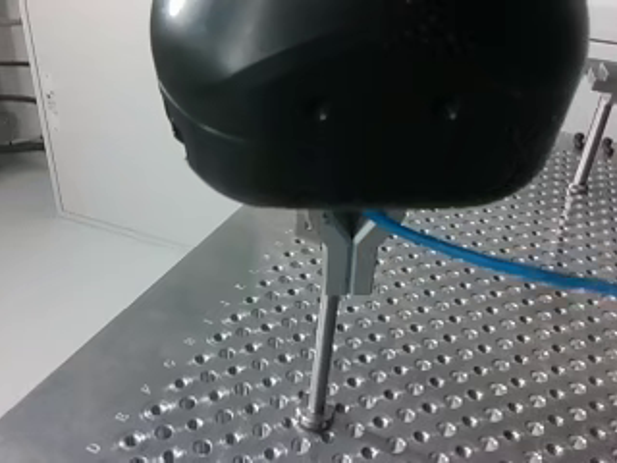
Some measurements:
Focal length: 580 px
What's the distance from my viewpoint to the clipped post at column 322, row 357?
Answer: Roughly 26.2 cm.
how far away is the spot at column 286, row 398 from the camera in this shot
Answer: Roughly 29.5 cm.
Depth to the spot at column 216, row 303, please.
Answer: Roughly 35.7 cm.
